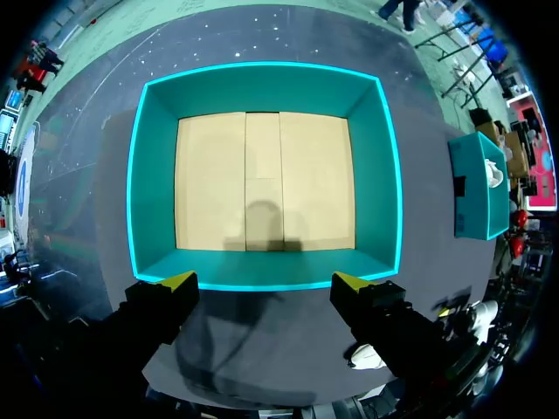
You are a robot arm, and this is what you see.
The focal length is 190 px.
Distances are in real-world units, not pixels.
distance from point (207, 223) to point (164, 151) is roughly 6.2 inches
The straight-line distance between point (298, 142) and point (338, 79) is 5.6 inches.
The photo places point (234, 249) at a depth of 13.0 inches.
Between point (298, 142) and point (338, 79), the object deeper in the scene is point (298, 142).
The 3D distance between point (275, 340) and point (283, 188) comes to 13.2 inches.
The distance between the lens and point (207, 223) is 12.9 inches.
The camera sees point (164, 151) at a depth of 11.1 inches.
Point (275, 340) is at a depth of 13.5 inches.
